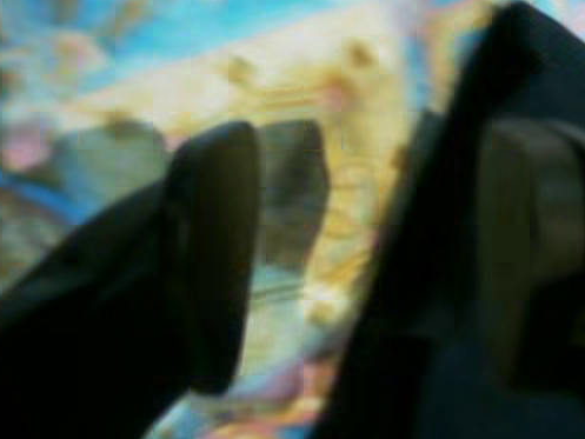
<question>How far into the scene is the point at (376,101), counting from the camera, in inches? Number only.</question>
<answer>7.0</answer>
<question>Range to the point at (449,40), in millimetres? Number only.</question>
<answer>179</answer>
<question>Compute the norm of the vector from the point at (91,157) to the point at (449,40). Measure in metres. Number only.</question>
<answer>0.101</answer>
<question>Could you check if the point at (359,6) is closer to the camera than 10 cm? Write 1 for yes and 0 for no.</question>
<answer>0</answer>
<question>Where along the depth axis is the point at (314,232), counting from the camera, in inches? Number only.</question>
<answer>7.2</answer>
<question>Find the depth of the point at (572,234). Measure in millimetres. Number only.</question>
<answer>80</answer>
